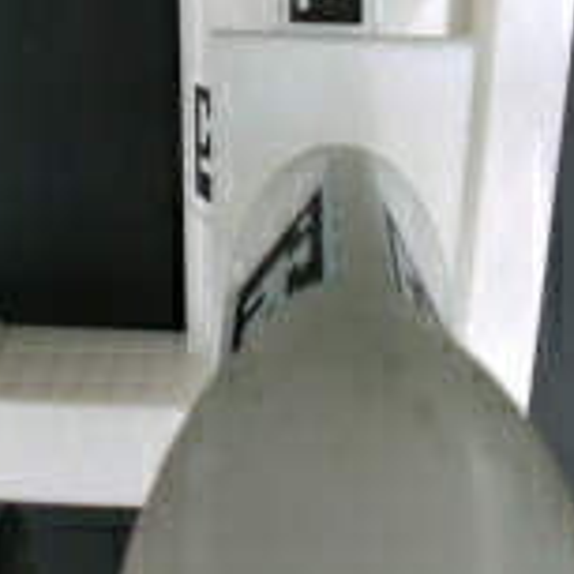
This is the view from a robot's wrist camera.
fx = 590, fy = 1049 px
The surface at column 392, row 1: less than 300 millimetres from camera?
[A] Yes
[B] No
A
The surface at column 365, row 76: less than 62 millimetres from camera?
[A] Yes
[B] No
B
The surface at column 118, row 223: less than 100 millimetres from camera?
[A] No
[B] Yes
A
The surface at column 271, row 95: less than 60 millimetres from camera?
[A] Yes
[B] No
B
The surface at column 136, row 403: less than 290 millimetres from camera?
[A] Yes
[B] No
A
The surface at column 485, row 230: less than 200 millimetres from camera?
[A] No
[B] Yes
B
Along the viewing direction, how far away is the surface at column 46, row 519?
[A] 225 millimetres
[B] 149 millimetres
A
